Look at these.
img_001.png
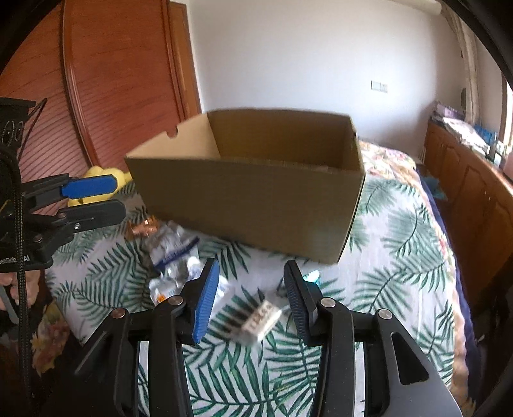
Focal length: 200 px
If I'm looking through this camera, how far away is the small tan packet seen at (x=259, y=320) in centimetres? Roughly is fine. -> About 16 centimeters.
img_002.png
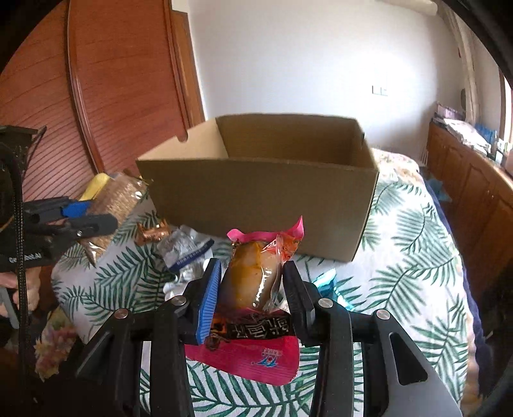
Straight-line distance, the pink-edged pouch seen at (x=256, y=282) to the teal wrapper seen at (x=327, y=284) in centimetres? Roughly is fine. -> I get 11 centimeters.
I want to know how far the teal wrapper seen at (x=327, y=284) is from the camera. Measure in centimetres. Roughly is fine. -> The camera is 18 centimeters from the teal wrapper seen at (x=327, y=284).
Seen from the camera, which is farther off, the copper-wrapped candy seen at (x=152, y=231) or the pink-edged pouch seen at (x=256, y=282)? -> The copper-wrapped candy lies farther out.
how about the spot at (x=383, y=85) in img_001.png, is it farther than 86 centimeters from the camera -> yep
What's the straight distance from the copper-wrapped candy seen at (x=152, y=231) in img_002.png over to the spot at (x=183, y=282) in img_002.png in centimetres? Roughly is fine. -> 11 centimeters or so.
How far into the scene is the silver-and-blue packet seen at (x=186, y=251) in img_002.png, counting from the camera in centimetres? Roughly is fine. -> Depth: 23 centimeters.
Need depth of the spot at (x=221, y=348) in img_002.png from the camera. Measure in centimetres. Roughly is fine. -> Close to 9 centimeters.
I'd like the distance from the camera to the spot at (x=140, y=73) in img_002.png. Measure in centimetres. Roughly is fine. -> Roughly 75 centimeters from the viewpoint.
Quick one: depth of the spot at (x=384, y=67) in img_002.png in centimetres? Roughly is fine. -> Maybe 113 centimeters.
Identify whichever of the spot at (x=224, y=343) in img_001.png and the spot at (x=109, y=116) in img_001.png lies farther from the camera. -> The spot at (x=109, y=116) in img_001.png is more distant.
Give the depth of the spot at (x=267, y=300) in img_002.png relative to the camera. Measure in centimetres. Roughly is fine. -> That's 10 centimeters.
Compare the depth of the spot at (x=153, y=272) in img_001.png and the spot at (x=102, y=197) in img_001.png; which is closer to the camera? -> Going with the spot at (x=153, y=272) in img_001.png.
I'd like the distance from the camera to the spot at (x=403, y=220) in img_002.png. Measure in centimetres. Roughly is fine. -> Somewhere near 25 centimeters.
